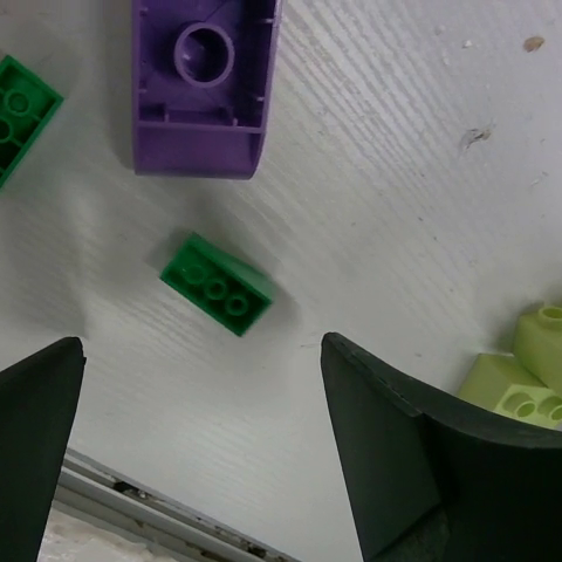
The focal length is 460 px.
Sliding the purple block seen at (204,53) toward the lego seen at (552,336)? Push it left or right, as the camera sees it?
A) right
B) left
A)

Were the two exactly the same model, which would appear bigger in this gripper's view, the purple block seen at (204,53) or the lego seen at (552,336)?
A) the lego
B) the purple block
B)

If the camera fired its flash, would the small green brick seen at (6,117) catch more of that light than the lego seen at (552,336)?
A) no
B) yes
B)

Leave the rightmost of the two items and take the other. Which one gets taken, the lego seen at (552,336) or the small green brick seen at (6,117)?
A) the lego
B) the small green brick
B)

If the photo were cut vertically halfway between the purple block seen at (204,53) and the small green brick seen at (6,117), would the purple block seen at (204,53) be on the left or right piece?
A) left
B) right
B)

